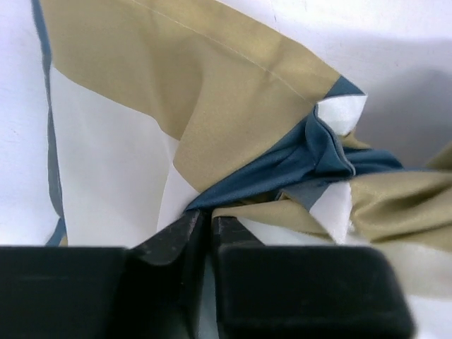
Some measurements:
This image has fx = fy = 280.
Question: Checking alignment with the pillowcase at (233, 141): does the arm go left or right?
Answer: right

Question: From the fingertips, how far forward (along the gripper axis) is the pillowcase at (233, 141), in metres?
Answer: 0.032

